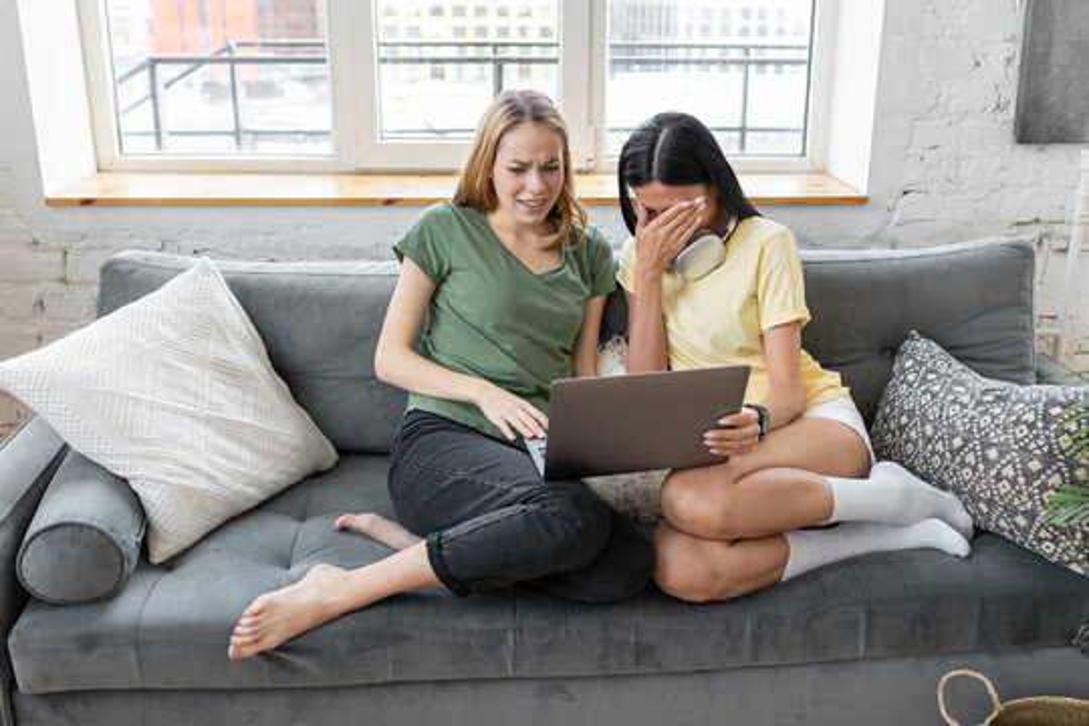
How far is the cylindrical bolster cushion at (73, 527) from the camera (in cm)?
160.6
